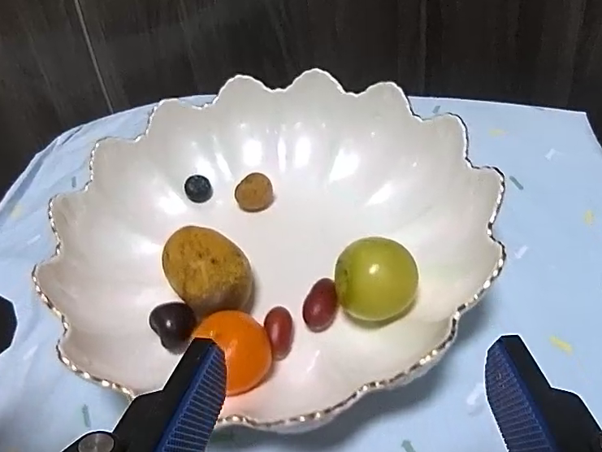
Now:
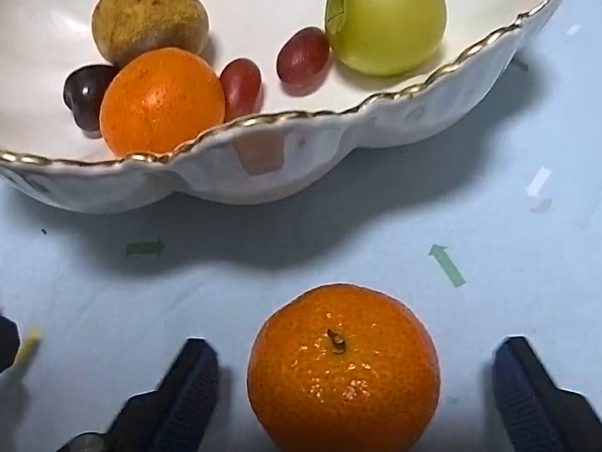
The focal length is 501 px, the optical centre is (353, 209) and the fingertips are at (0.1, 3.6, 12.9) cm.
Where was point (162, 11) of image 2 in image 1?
[220, 272]
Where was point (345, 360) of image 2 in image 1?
out of view
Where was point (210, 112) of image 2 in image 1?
[261, 357]
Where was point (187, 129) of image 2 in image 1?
[249, 375]
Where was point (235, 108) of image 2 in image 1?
[276, 347]
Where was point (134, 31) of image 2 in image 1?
[202, 288]
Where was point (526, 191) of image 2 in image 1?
[466, 401]
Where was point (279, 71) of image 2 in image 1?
[304, 316]
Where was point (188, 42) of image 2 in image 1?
[241, 299]
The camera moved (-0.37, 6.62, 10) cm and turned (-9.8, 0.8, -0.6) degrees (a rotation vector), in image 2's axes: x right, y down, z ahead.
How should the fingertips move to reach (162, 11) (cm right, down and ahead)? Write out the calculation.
Match in image 1: (220, 272)
Lens distortion: too large to triangulate
Depth ≈ 17.9 cm
Right of the camera ≈ -7.7 cm
Down from the camera ≈ -7.9 cm
From the fingertips = (right, down, depth) − fingertips = (-7.7, -7.9, 17.9) − (0.1, 3.6, 12.9) = (-7.8, -11.5, 5.0) cm
Would the fingertips close on that exact spot? no
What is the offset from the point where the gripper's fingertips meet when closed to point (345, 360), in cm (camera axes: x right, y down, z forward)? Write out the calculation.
Match in image 1: out of view, so can't triangulate
Depth ≈ 10.2 cm
Right of the camera = (x − centre x) × depth ÷ focal length = (345 − 353) × 10.2 ÷ 501 = -0.2 cm
Down from the camera = (y − centre y) × depth ÷ focal length = (360 − 209) × 10.2 ÷ 501 = 3.1 cm
From the fingertips = (right, down, depth) − fingertips = (-0.2, 3.1, 10.2) − (0.1, 3.6, 12.9) = (-0.3, -0.5, -2.7) cm
Would the fingertips close on that exact spot? maybe
